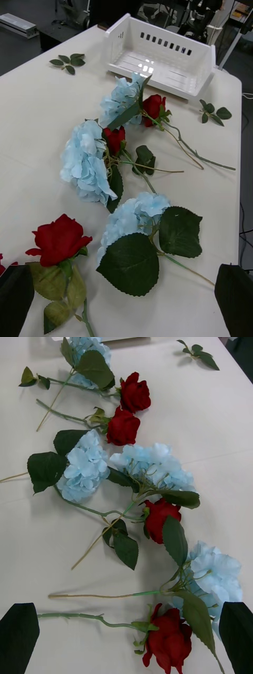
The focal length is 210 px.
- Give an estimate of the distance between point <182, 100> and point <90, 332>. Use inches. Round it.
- About 27 inches.
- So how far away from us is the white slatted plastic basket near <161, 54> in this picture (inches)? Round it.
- About 33 inches.
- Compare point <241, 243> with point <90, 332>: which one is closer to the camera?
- Point <90, 332>.
